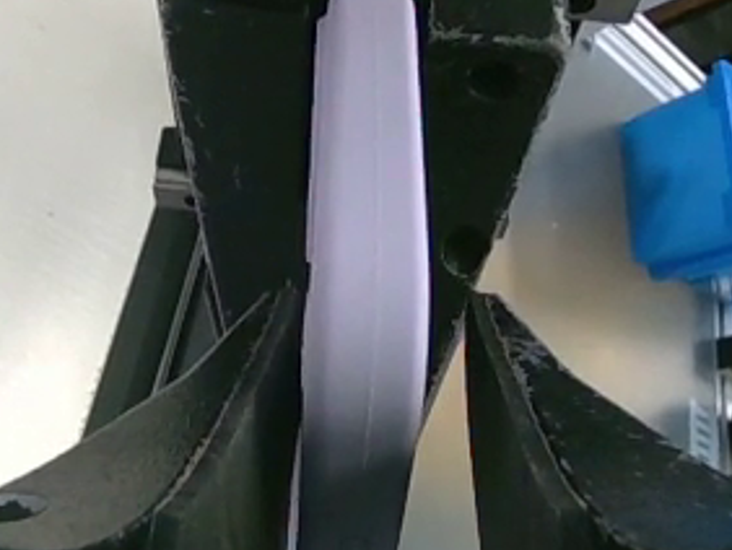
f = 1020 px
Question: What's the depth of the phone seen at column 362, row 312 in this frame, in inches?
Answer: Approx. 4.6 inches

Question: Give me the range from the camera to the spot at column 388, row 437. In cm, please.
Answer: Approx. 11.8 centimetres

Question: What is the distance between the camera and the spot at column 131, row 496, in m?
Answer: Approx. 0.078 metres

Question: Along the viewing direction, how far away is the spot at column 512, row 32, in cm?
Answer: Approx. 14.7 centimetres

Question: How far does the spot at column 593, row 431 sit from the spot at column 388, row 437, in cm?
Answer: Approx. 3.2 centimetres

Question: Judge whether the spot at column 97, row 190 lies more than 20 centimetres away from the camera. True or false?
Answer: True

